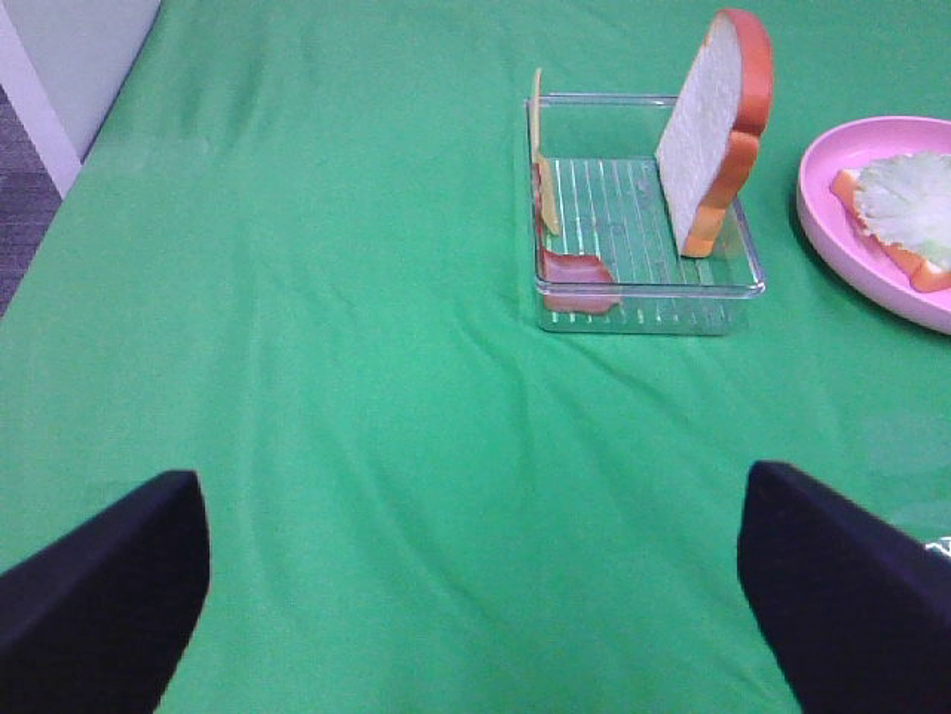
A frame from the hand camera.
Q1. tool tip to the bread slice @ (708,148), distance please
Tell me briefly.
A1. I'd put it at 39.9 centimeters.

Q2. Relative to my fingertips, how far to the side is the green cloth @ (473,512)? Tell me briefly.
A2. Just about 0.4 centimeters right.

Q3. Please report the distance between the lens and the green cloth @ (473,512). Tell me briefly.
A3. About 38.3 centimeters from the camera.

